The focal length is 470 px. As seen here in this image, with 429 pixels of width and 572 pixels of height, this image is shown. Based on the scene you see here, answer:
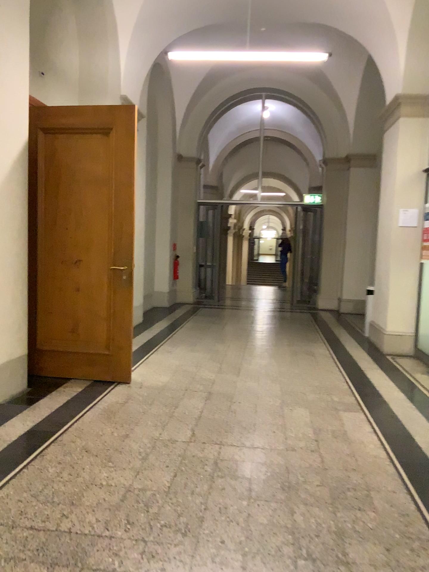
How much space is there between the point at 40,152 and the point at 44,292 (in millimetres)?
1236

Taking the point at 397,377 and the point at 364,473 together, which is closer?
the point at 364,473

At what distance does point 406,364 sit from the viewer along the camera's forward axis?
15.9ft

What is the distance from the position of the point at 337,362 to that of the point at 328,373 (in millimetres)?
477

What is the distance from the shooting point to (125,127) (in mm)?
3990

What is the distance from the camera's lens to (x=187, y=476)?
97.1 inches

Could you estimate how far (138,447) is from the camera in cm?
280

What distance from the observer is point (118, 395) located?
371 cm

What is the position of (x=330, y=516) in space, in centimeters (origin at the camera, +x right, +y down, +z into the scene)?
(53, 107, 216)

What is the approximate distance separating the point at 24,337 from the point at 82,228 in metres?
1.04

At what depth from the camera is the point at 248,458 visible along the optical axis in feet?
8.85

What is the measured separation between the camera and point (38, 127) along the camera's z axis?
4.14 m

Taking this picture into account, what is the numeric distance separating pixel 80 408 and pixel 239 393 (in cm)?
126

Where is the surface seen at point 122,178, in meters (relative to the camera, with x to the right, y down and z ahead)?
(-0.77, -0.85, 4.01)

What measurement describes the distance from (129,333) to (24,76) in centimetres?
220

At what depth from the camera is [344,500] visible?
90.2 inches

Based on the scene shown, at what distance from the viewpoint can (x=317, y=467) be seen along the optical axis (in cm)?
262

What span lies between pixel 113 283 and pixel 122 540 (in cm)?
247

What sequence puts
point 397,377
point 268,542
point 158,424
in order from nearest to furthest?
point 268,542, point 158,424, point 397,377

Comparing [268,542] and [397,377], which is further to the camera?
[397,377]

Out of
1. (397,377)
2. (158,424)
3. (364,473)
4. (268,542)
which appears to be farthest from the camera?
(397,377)

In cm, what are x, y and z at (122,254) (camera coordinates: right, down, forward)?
(-78, -21, 407)
